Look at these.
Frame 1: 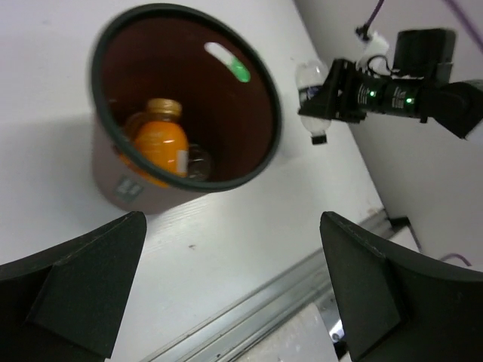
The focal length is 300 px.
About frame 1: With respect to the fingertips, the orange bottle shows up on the left side of the frame.
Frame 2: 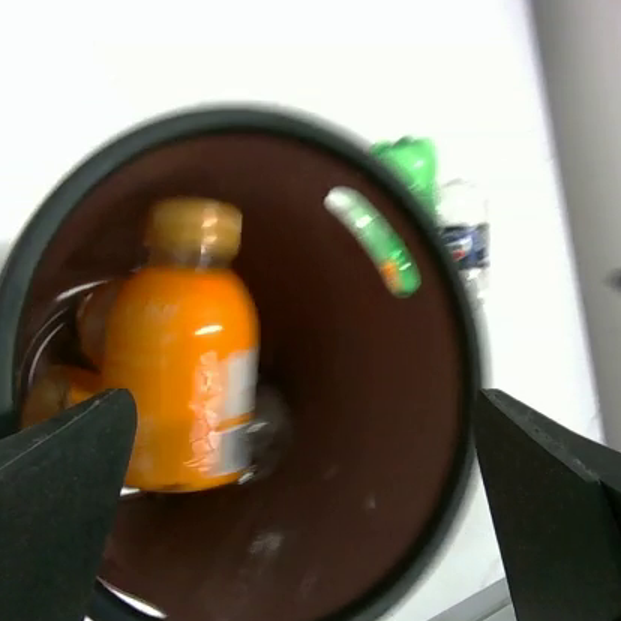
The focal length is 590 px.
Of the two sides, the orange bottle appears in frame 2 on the left.
